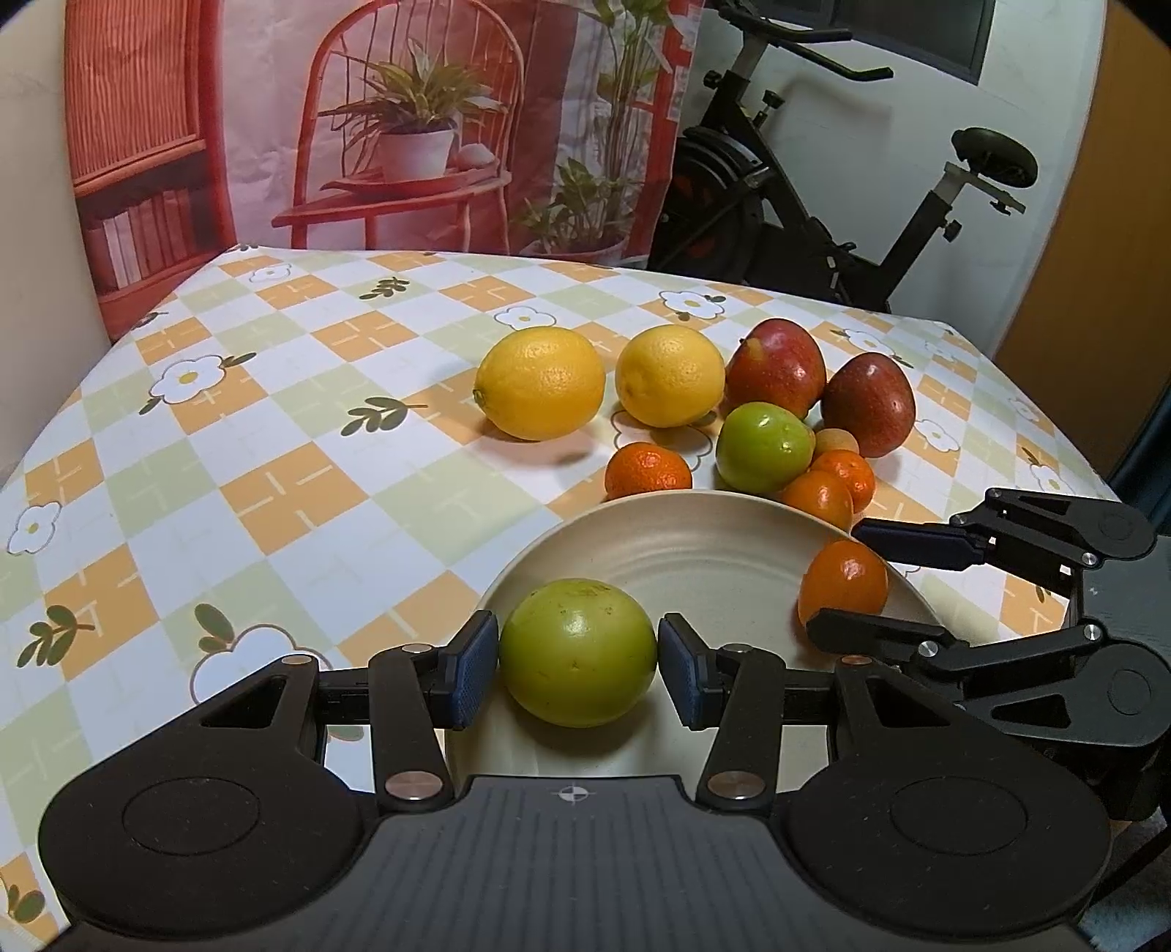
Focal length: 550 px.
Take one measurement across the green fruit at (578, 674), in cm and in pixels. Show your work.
True span ~ 4.3 cm
Opposite edges: (578, 578), (578, 729)
Span in pixels = 729 - 578 = 151 px
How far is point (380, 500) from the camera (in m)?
0.234
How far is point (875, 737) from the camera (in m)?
0.065
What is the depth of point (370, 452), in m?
0.256
